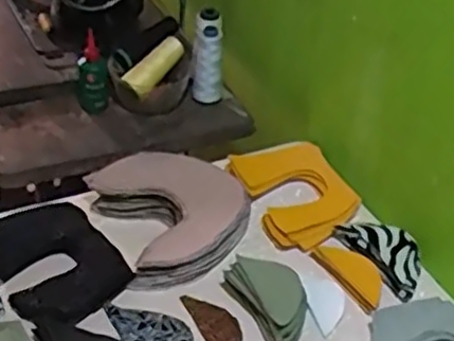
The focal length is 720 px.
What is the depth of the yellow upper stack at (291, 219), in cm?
94.0
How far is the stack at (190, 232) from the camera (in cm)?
88.0
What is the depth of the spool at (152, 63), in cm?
108.0
